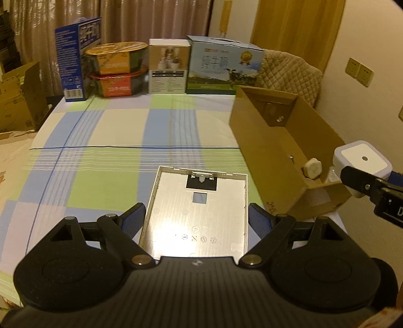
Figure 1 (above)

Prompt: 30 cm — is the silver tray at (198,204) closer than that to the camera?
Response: Yes

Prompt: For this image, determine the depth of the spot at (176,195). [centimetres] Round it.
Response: 16

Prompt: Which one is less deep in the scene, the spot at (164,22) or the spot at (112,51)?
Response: spot at (112,51)

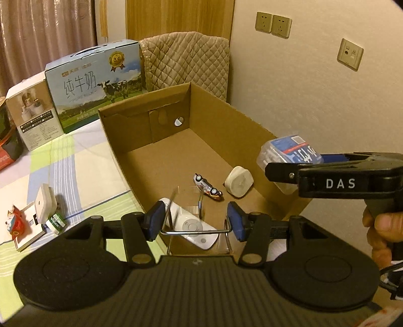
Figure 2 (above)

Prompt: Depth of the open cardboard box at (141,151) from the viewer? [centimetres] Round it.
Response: 41

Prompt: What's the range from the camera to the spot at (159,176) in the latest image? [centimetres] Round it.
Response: 37

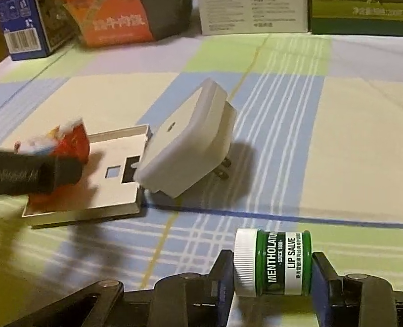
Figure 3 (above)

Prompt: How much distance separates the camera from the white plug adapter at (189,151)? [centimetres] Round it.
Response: 20

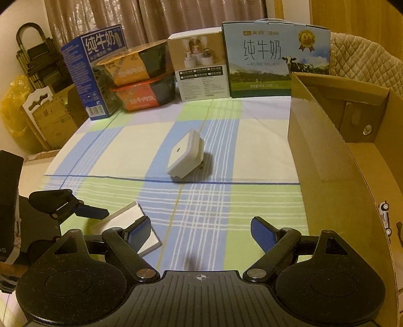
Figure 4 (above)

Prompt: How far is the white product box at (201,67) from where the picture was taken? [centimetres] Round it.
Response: 41

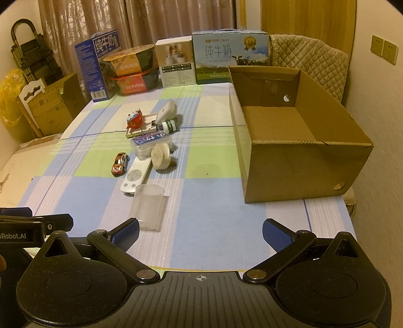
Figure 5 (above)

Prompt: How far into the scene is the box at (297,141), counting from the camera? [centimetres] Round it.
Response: 21

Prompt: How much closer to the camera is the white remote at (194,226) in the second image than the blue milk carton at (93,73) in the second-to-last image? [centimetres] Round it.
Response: 13

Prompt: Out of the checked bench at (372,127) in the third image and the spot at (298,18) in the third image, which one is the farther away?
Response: spot at (298,18) in the third image

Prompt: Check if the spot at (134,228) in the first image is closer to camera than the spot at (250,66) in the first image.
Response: Yes

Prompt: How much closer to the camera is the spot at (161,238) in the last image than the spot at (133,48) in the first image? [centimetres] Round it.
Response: 20

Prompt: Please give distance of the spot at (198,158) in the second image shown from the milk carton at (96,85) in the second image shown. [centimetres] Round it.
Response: 34

